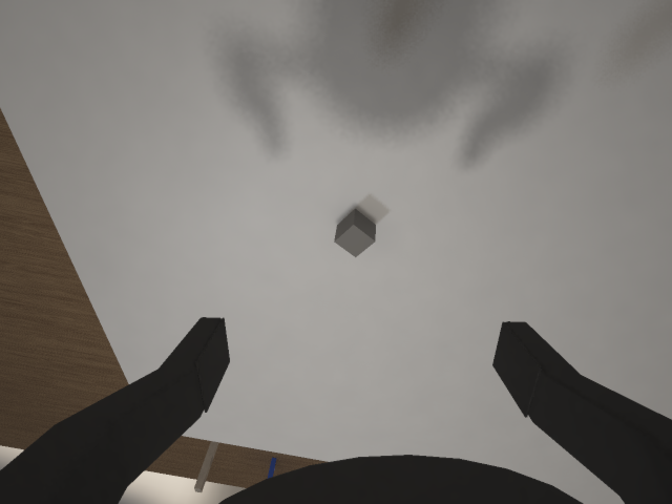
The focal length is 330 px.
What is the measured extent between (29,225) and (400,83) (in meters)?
1.94

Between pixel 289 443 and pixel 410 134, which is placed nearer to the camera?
pixel 410 134

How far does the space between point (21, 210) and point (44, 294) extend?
0.60 metres

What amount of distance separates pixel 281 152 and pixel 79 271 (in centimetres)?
24.4

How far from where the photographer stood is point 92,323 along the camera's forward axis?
1.96 m

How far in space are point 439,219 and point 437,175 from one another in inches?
1.38

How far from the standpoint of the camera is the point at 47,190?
256 millimetres

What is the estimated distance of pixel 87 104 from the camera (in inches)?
8.24

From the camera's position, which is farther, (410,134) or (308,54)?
(410,134)

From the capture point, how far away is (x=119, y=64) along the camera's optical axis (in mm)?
192

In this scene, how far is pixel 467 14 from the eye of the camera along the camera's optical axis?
16.2cm

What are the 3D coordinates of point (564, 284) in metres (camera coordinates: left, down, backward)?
(-0.183, 0.026, -0.264)

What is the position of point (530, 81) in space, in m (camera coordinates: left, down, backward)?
(-0.105, -0.092, -0.177)

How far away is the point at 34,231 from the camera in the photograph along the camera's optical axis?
1.52m

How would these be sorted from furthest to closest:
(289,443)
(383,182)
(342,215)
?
1. (289,443)
2. (342,215)
3. (383,182)

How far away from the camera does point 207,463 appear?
236.2 centimetres

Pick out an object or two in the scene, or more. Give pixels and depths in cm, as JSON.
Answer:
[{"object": "cube", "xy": [355, 233], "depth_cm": 22.7}]

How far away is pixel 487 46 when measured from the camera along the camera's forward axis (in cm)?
16.9
